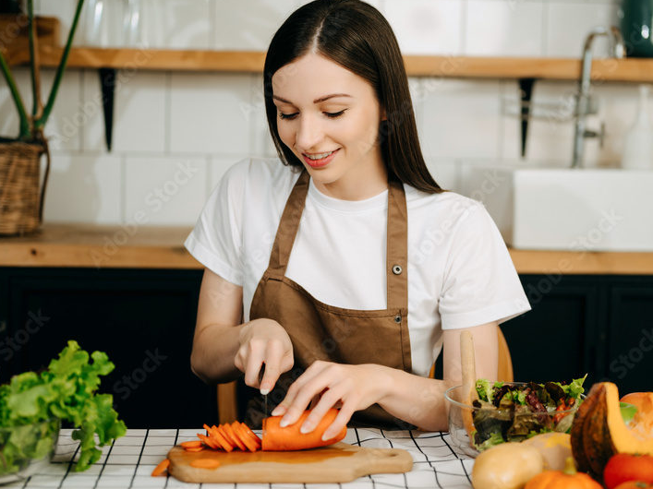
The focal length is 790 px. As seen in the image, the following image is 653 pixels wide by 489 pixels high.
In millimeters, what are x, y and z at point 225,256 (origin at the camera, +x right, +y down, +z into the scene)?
(-195, 22, 1546)

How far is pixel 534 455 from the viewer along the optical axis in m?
0.88

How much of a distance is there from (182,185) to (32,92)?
0.51 m

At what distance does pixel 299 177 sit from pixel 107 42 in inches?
44.2

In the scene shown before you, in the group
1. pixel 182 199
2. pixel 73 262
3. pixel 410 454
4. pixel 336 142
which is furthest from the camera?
pixel 182 199

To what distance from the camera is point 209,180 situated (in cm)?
252

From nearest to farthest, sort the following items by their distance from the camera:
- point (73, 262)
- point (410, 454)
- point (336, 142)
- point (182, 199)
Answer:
1. point (410, 454)
2. point (336, 142)
3. point (73, 262)
4. point (182, 199)

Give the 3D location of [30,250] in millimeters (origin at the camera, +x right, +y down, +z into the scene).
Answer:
(-738, 15, 2004)

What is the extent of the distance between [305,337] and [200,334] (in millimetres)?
195

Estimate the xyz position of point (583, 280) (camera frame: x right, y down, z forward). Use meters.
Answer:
(0.68, 0.09, 2.09)

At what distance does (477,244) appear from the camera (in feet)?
4.73

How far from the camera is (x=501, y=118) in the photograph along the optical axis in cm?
254

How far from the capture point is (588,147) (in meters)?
2.55

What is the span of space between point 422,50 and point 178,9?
2.51ft

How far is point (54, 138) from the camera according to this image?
2480mm

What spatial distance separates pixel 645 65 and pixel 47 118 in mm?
1746

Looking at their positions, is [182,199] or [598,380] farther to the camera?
[182,199]

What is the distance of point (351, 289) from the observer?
1.45 metres

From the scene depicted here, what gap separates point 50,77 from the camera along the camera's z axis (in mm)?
2493

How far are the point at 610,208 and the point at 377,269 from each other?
892mm

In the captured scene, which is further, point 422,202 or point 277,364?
point 422,202

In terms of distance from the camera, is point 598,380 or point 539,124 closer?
point 598,380

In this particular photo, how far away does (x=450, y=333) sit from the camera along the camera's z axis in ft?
4.59
